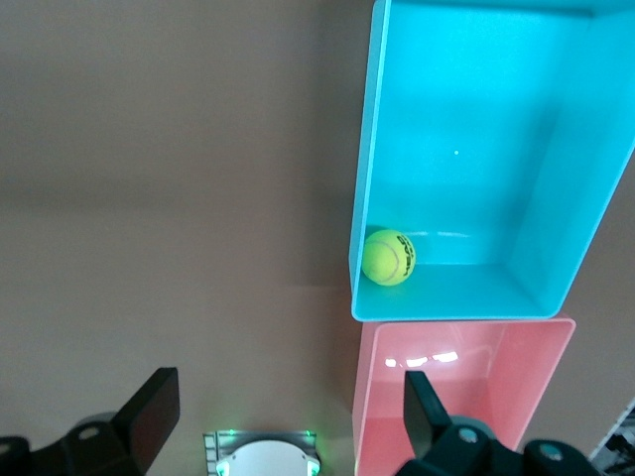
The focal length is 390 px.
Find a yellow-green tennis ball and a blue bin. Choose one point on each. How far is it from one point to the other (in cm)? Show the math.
Yellow-green tennis ball: pixel (389, 258), depth ≈ 43.5 cm
Blue bin: pixel (499, 124), depth ≈ 42.5 cm
Gap in the image plane ≈ 19.3 cm
Depth gap = 43.5 - 42.5 = 1.0 cm
Total distance = sqrt(gap in the image plane^2 + depth gap^2) = sqrt(19.3^2 + 1.0^2) = 19.3 cm
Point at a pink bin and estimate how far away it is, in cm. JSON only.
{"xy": [488, 369], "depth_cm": 62.3}
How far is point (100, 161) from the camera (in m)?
0.411
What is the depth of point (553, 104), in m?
0.418
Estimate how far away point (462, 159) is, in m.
0.442
